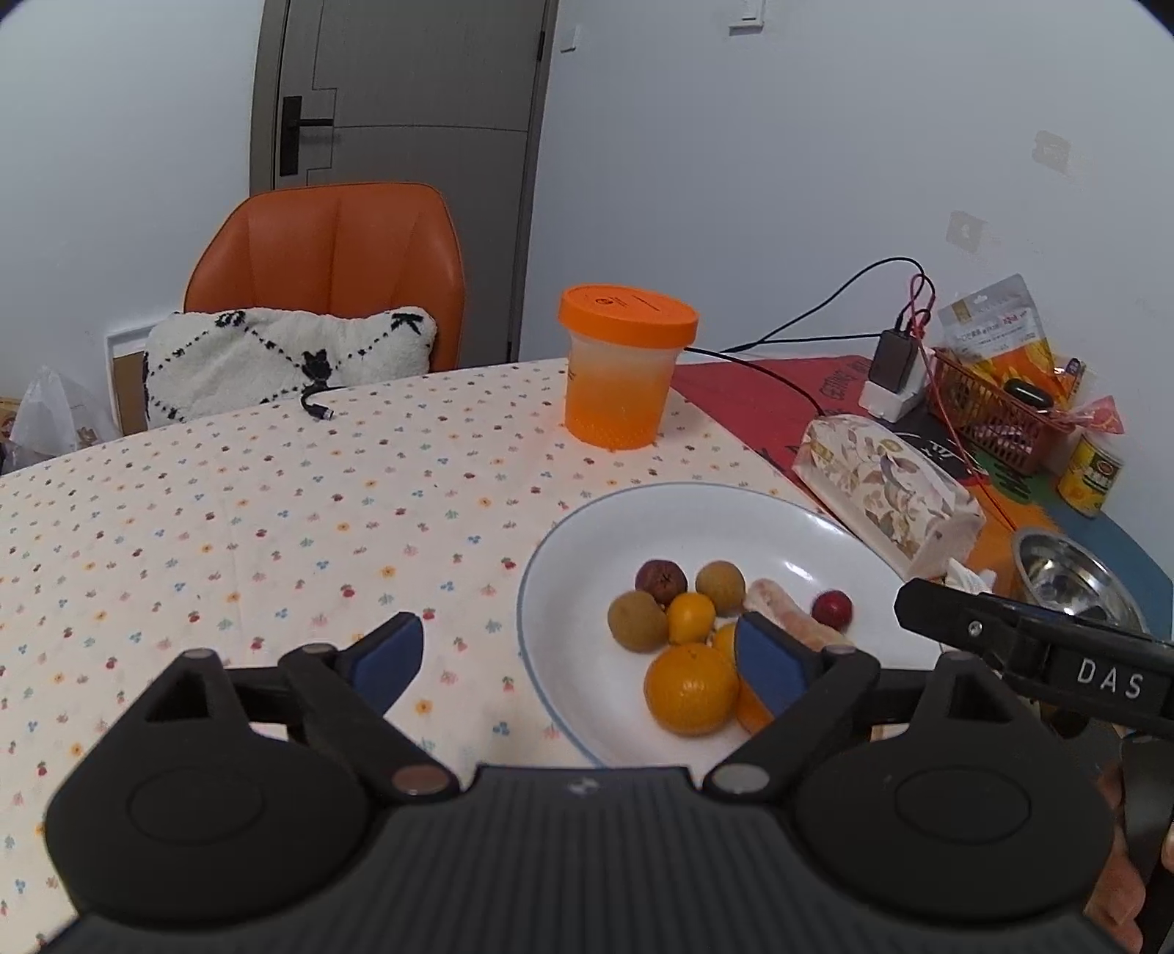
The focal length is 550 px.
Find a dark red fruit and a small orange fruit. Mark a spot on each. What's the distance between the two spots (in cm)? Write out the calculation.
Dark red fruit: pixel (661, 578), depth ≈ 25.6 cm
Small orange fruit: pixel (690, 617), depth ≈ 23.7 cm
Offset in the image plane ≈ 1.8 cm
Depth offset = 25.6 - 23.7 = 1.9 cm
Total distance = sqrt(offset in the image plane^2 + depth offset^2) = sqrt(1.8^2 + 1.9^2) = 2.6 cm
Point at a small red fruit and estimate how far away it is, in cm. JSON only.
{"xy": [832, 607], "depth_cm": 25.1}
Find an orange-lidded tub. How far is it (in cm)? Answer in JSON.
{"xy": [624, 368], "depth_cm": 36.8}
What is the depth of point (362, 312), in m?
0.777
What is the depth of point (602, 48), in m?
1.091
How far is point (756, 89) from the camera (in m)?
0.788
